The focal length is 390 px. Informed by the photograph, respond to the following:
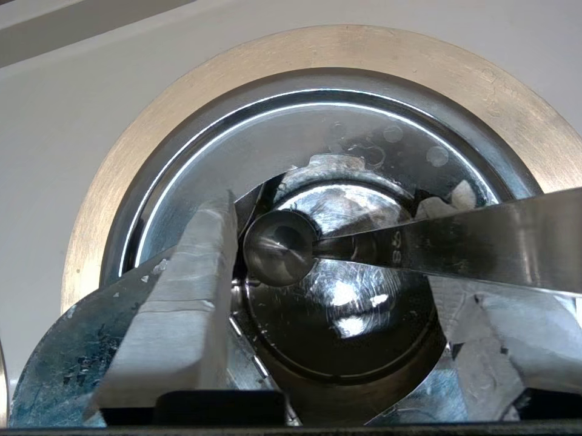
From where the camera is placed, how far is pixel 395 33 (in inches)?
8.48

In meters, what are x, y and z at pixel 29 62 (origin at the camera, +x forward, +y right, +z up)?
(0.269, -0.180, 0.107)

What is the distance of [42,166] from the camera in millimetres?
260

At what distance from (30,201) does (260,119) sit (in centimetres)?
16.4

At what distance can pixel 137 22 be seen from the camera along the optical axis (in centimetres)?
25.2

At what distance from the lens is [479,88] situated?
0.20 meters

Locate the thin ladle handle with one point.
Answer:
(512, 249)

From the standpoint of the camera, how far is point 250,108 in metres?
0.23

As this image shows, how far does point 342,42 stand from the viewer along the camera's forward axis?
0.22 m

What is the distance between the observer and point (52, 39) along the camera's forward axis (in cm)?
25.6

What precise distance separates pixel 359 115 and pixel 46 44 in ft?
0.69

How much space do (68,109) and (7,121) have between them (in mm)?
48

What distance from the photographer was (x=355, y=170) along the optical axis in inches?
8.46

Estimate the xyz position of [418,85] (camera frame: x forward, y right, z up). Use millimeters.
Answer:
(210, 69, 72)

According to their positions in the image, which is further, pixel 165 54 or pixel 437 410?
pixel 165 54

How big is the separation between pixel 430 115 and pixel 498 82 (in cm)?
3.8
